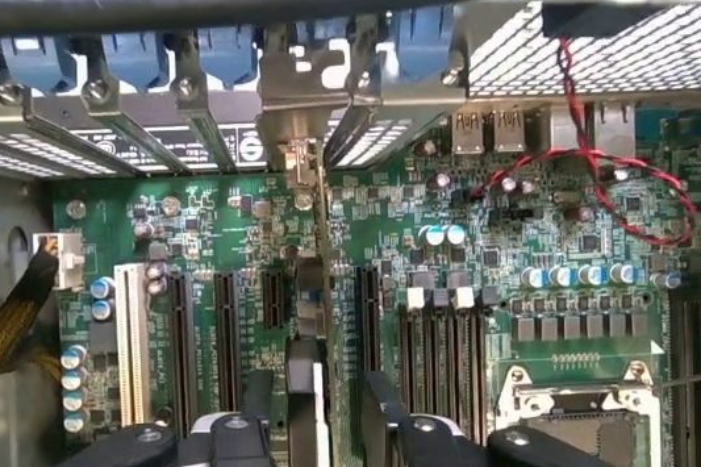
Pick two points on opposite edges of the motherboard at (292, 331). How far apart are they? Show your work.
True size ≈ 27.7 cm
Edges: (62, 355), (684, 291)
Size in the image = √((684 - 62)² + (355 - 291)²) = 625 px
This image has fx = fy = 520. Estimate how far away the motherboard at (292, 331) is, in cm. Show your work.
Distance = focal length · true size / size in the image = 520 · 27.7 / 625 = 23.0 cm
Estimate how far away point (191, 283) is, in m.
0.229
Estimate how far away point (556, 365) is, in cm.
23.2
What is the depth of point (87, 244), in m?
0.229
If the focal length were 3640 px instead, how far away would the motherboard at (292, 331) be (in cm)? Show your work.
Distance = focal length · true size / size in the image = 3640 · 27.7 / 625 = 161.3 cm
